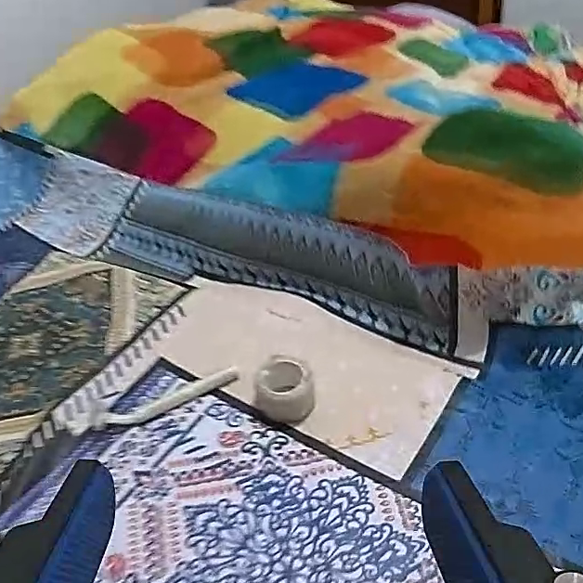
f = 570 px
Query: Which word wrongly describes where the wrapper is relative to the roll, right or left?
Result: Right
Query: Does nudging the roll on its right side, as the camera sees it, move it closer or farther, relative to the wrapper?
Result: Closer
